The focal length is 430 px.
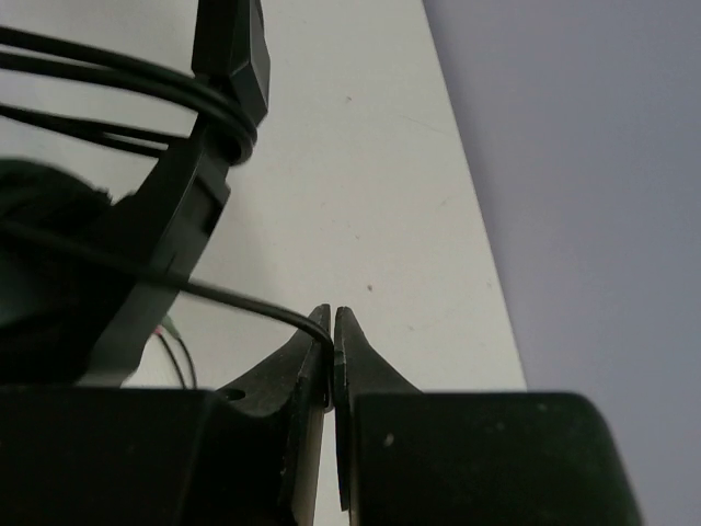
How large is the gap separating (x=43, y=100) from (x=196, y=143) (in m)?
0.30

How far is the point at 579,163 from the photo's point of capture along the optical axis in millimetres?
473

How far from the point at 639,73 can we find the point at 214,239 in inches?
16.85

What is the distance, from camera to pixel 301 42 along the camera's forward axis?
17.26 inches

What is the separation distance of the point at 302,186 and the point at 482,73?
0.28 m

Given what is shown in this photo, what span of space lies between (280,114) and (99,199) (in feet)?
1.16

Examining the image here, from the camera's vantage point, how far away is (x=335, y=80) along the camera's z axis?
18.09 inches

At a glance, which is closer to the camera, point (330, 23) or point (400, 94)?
point (330, 23)

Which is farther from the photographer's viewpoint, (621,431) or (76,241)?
(621,431)

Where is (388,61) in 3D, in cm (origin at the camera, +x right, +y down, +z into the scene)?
(4.4, -24.6, 50.6)

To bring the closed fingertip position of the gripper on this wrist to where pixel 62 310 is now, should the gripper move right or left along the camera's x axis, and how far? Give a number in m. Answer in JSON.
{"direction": "left", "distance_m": 0.053}

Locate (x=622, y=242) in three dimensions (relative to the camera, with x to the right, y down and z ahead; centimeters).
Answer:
(29.7, -2.9, 46.5)

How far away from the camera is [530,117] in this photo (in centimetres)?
50.1

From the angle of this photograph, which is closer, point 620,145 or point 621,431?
point 620,145

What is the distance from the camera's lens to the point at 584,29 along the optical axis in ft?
1.41

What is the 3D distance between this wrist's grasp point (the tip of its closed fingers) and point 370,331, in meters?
0.32

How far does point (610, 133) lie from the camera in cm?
44.1

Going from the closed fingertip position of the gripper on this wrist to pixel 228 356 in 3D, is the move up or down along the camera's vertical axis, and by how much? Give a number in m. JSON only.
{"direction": "down", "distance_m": 0.059}

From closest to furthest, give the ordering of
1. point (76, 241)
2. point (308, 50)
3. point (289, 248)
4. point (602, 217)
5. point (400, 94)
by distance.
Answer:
point (76, 241) < point (289, 248) < point (308, 50) < point (602, 217) < point (400, 94)

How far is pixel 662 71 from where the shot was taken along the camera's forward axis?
393mm

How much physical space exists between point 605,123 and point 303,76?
1.038 ft

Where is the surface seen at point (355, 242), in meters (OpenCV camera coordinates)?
(0.005, -0.029, 0.459)

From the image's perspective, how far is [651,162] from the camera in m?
0.42

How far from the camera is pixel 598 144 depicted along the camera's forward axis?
45.3 cm

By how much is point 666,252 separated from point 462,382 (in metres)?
0.27

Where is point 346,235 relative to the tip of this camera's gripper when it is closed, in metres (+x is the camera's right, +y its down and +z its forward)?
(0.002, -0.053, 0.303)

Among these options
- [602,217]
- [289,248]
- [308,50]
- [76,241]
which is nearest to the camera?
[76,241]
